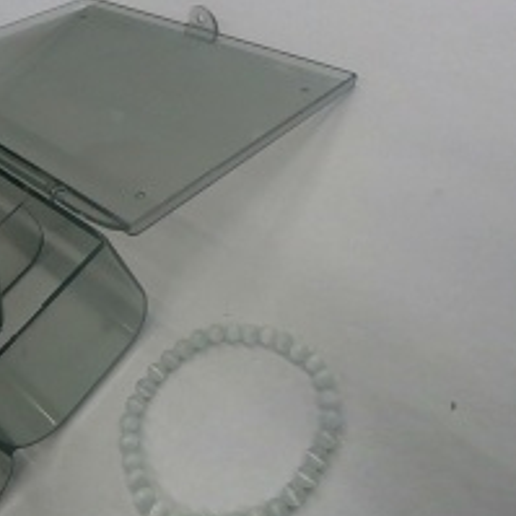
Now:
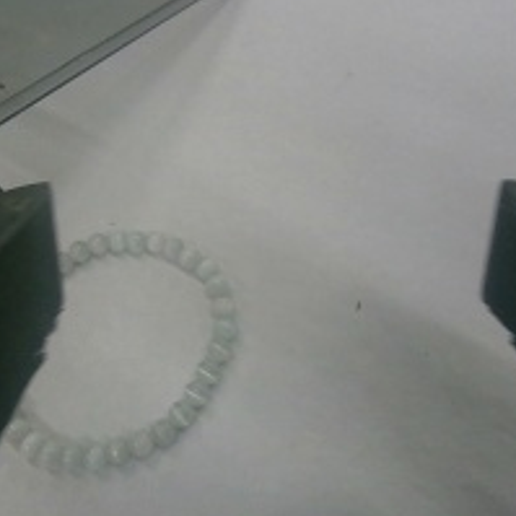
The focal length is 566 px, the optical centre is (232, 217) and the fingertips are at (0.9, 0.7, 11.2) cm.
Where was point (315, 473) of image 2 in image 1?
out of view
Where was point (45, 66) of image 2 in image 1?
[182, 177]
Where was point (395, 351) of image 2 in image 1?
[489, 451]
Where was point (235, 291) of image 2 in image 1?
[340, 384]
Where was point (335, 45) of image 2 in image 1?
[426, 162]
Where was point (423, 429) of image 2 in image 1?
out of view
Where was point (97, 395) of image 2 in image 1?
[215, 471]
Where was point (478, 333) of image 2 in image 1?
out of view
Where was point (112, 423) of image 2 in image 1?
[229, 498]
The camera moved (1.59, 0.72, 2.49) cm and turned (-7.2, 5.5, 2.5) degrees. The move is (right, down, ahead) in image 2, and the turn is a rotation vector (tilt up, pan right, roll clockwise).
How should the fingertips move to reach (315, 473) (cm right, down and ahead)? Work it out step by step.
Same point in image 1: out of view, so can't triangulate
Depth by eye ≈ 12.1 cm
Right of the camera = (x - centre x) · depth / focal length = (315 - 232) · 12.1 / 566 = 1.8 cm
Down from the camera = (y - centre y) · depth / focal length = (473 - 217) · 12.1 / 566 = 5.5 cm
Offset = (right, down, depth) - fingertips = (1.8, 5.5, 12.1) - (0.9, 0.7, 11.2) = (0.9, 4.8, 0.9) cm
Between the fingers? no
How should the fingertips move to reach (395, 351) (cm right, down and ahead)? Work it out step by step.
Same point in image 1: (489, 451)
Lens distortion: small
Without the rotation = (489, 451) rotated by (7.2, -5.5, -2.5) degrees = (425, 355)
Shift in x = 425 - 395 = 30 px
Pixels from centre = 425 - 232 = 193 px
Depth = (focal length · move right - pixels from centre · move ahead) / shift = (566 · 1.59 - 193 · 2.49) / 30 = (899.94 - 480.57) / 30 = 419.37 / 30 = 14.0 cm
Right of the camera = (x - centre x) · depth / focal length = (395 - 232) · 14.0 / 566 = 4.0 cm
Down from the camera = (y - centre y) · depth / focal length = (351 - 217) · 14.0 / 566 = 3.3 cm
Offset = (right, down, depth) - fingertips = (4.0, 3.3, 14.0) - (0.9, 0.7, 11.2) = (3.1, 2.6, 2.8) cm
Between the fingers? no
